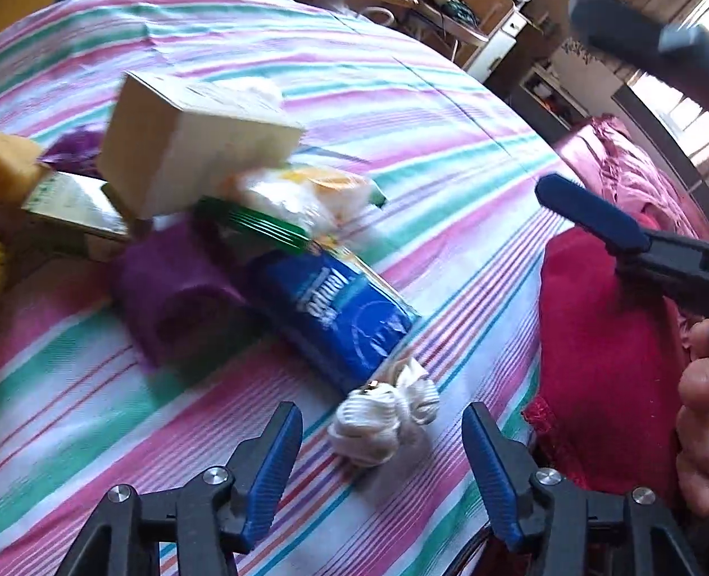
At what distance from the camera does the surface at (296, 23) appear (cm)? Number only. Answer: 38.6
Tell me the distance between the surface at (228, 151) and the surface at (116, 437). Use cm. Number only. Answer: 12.5
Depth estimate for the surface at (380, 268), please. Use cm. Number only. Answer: 20.4
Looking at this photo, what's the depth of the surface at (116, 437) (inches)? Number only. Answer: 4.2
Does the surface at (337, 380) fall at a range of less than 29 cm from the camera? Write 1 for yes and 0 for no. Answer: 1
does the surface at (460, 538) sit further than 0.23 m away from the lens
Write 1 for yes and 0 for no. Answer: 0
